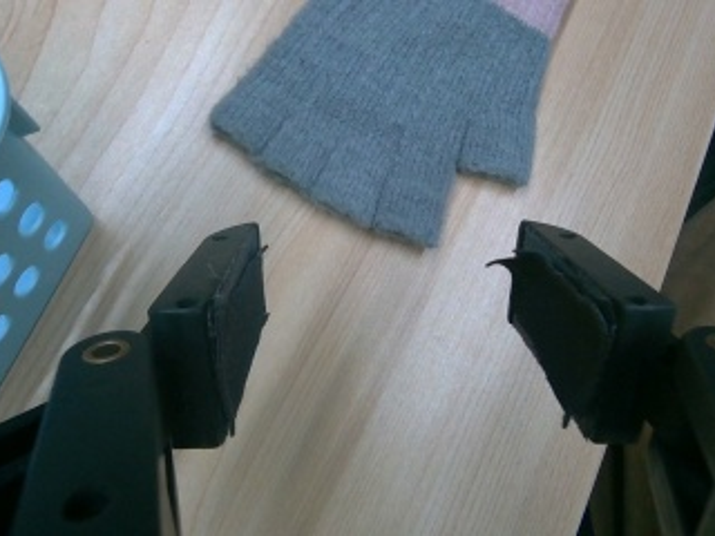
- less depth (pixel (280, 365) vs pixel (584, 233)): Pixel (280, 365).
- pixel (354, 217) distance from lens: 18 centimeters.
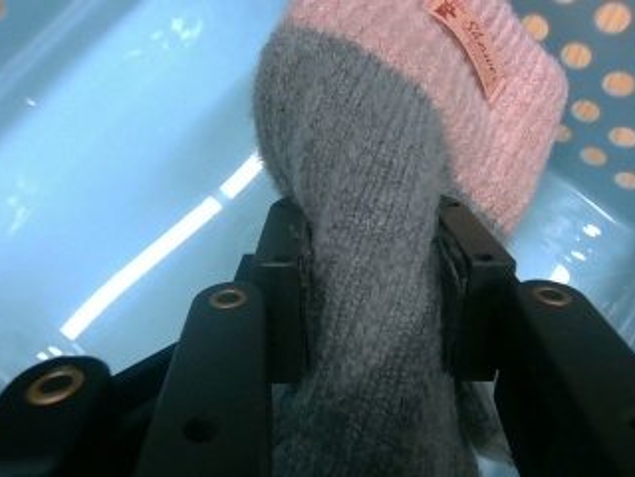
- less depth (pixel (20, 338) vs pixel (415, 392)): Pixel (415, 392).
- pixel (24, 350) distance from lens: 16 centimeters.
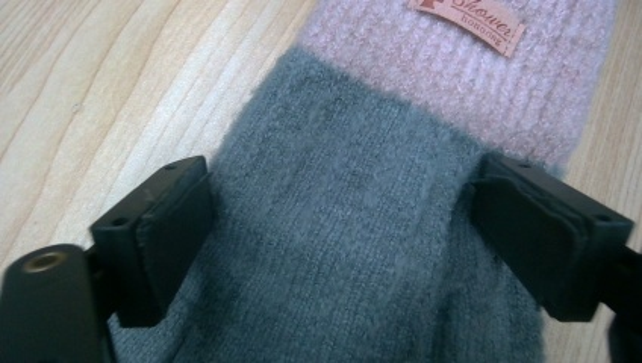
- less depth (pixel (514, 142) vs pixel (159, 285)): Pixel (159, 285).
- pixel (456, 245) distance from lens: 9 centimeters.
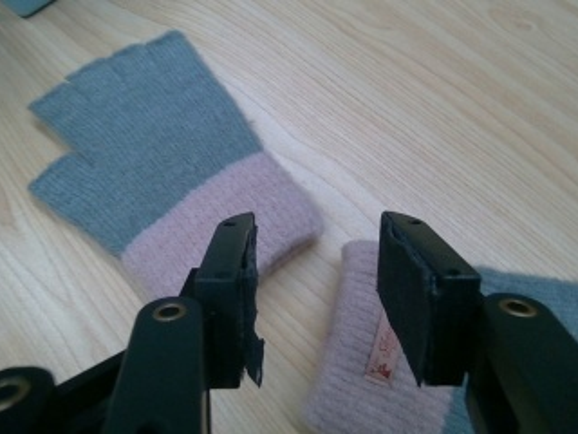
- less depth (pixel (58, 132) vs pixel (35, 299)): Pixel (35, 299).
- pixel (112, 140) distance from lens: 20 centimeters.
